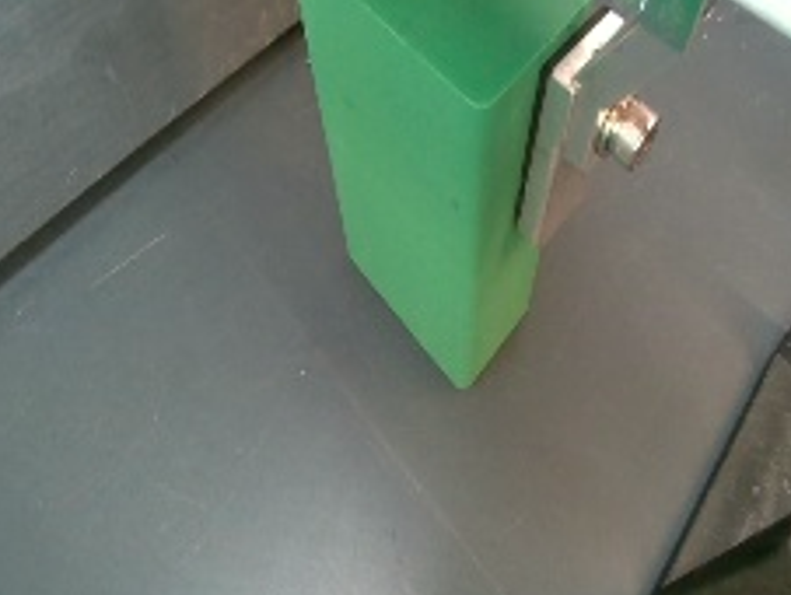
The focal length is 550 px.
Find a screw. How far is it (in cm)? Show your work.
Pixel: (628, 131)
Endpoints: (600, 117), (650, 142)
Size in the image = sqrt((650 - 600)**2 + (142 - 117)**2) = 56 px
True size ~ 1.1 cm
Distance = focal length * true size / size in the image = 550 * 1.1 / 56 = 10.8 cm
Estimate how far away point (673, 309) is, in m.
0.187
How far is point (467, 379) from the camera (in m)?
0.174
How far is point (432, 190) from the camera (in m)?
0.133
